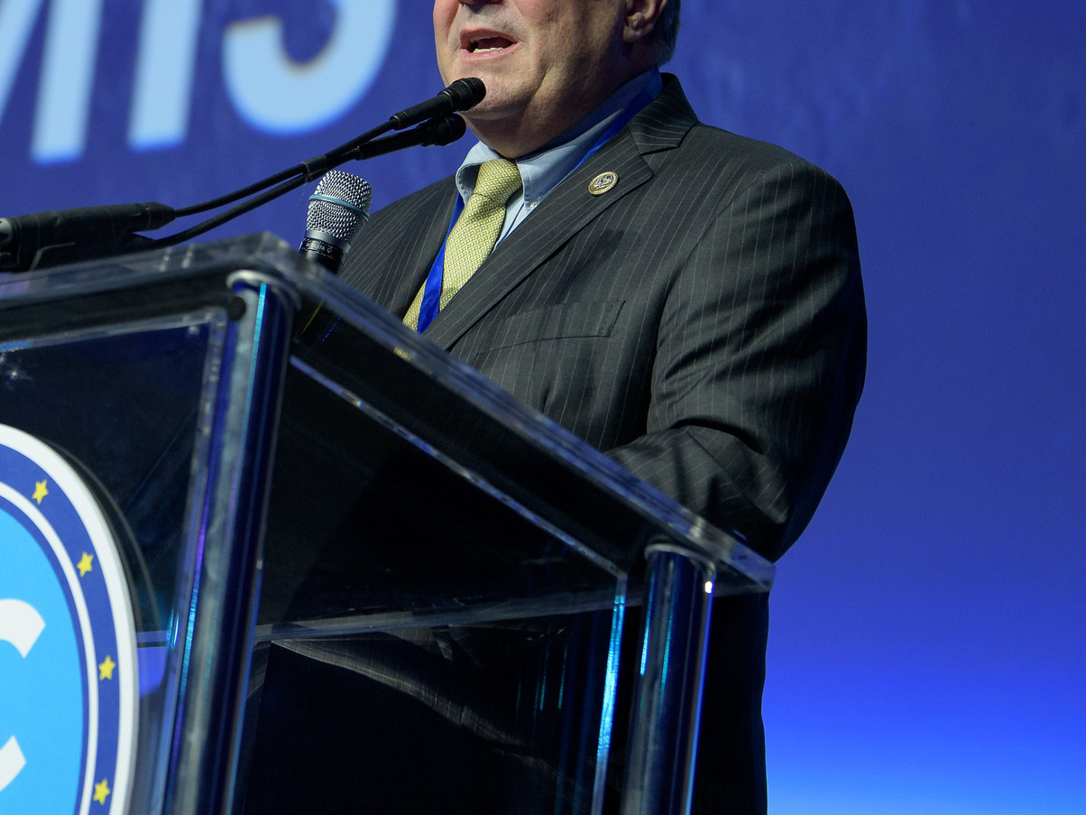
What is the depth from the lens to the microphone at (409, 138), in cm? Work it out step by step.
Edge pixels: (360, 148), (466, 126)
True size across the view: about 7.0 cm
Apparent size = sqrt((466 - 360)^2 + (148 - 126)^2) = 108 px
Focal length: about 6360 px
Depth = focal length * true size / apparent size = 6360 * 7.0 / 108 = 412.2 cm
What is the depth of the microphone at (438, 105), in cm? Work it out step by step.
Edge pixels: (393, 129), (483, 83)
True size across the view: about 6.5 cm
Apparent size = sqrt((483 - 393)^2 + (129 - 83)^2) = 101 px
Depth = focal length * true size / apparent size = 6360 * 6.5 / 101 = 409.3 cm
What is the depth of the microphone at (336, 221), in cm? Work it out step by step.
Edge pixels: (356, 175), (310, 258)
True size across the view: about 6.1 cm
Apparent size = sqrt((356 - 310)^2 + (258 - 175)^2) = 95 px
Depth = focal length * true size / apparent size = 6360 * 6.1 / 95 = 408.4 cm
